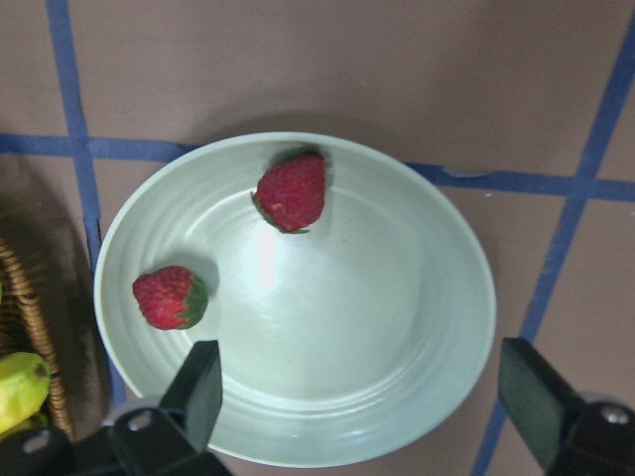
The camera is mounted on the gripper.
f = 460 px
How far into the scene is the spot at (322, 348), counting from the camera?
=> About 26.0 cm from the camera.
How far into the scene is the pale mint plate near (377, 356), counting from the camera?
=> About 25.8 cm from the camera.
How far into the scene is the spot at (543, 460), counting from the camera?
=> About 11.2 cm from the camera.
